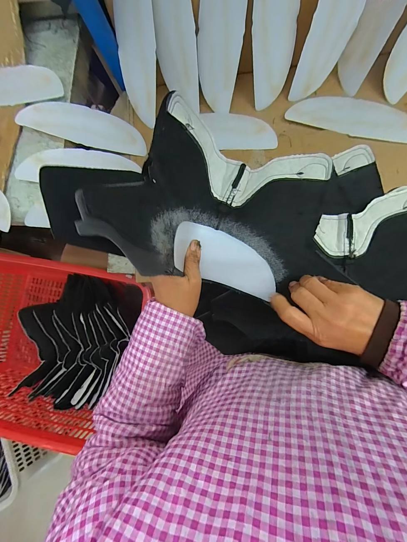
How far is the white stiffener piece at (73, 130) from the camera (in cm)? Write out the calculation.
Opposite edges: (20, 110), (147, 151)
Real size ≈ 25.0 cm
Apparent size = √((147 − 20)² + (151 − 110)²) = 133 px
Focal length ≈ 240 px
Distance = focal length × real size ÷ apparent size = 240 × 25.0 ÷ 133 = 45.1 cm
